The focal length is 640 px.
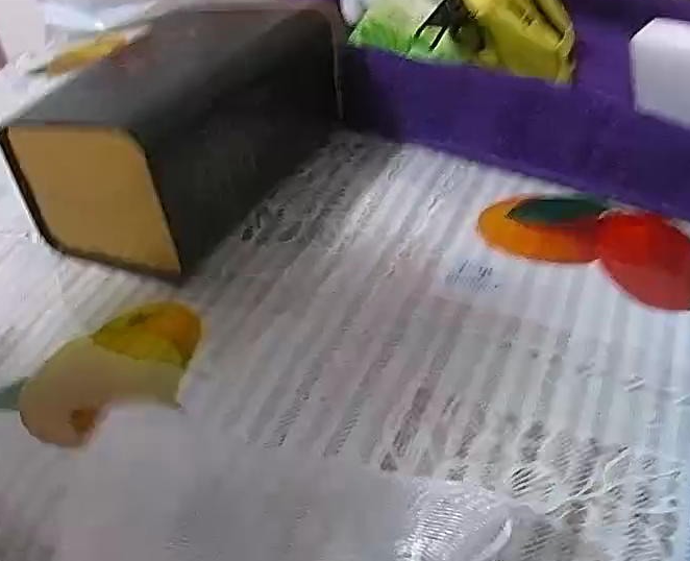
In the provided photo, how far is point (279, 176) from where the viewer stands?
0.824ft

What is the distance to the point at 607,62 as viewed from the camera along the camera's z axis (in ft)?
1.098

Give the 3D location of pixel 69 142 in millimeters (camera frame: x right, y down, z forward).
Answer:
(-89, -49, 194)

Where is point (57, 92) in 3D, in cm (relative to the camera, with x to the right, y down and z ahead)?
(-10.6, -7.5, 21.7)

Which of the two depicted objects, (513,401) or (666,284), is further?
(666,284)

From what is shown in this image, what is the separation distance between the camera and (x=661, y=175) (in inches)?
8.59

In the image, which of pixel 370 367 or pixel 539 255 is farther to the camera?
pixel 539 255

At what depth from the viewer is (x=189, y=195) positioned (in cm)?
20.5

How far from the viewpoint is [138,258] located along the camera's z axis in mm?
221

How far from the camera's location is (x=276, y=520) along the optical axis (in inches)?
5.54

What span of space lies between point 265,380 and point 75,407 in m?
0.060

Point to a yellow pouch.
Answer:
(514,7)

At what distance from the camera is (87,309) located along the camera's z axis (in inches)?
8.51

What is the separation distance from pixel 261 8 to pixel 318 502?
202mm

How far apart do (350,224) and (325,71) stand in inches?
2.85

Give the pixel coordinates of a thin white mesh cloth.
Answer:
[461,523]

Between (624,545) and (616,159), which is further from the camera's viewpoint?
(616,159)

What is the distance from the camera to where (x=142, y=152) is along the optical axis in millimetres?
183

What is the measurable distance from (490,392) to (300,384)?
0.173ft
